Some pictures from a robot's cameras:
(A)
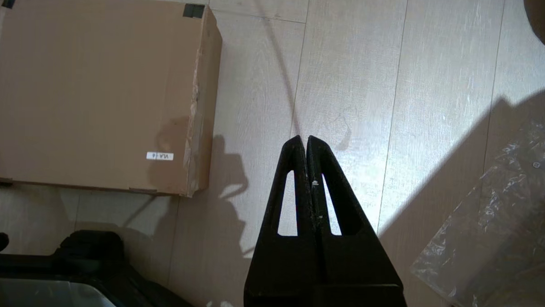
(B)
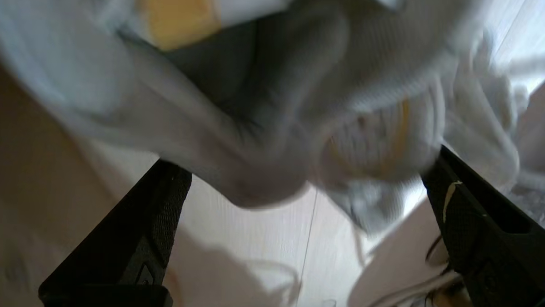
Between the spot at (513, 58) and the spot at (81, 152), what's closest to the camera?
The spot at (81, 152)
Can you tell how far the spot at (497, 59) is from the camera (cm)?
30.2 cm
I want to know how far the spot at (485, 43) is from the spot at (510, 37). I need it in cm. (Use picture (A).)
5.3 cm
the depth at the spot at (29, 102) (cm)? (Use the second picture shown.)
16.3 cm
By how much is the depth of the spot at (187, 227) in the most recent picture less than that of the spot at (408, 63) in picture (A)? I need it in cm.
28.9 cm
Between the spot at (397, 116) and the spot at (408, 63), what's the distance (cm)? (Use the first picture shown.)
11.1 cm
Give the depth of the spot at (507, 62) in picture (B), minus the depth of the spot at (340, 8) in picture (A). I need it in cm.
-27.4 cm
